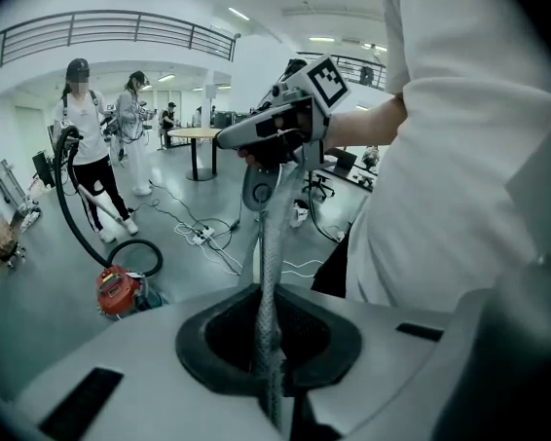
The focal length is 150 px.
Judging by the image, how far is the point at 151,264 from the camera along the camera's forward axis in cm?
97.5

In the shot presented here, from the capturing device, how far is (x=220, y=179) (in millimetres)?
2377

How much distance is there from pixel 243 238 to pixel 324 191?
1993 mm

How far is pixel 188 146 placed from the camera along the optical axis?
3.75m

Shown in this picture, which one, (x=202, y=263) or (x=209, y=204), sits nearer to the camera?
(x=202, y=263)

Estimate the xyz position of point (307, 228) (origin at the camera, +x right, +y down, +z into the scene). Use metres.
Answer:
(0.396, 0.098, 1.826)

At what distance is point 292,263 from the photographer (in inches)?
53.42

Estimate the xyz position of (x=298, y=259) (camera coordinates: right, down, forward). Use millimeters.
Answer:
(225, 380, 1412)

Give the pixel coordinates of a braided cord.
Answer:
(267, 261)

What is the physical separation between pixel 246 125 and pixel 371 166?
674.3cm

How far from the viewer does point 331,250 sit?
5.259 feet

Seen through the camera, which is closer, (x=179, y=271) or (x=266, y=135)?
(x=266, y=135)

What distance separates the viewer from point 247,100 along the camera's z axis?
3.74 m

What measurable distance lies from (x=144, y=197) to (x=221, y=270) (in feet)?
5.30

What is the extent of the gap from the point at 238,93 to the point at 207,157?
103.74 inches

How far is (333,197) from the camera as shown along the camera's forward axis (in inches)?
108.72

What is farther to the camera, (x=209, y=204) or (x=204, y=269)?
(x=209, y=204)

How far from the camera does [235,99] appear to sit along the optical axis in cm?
384.2
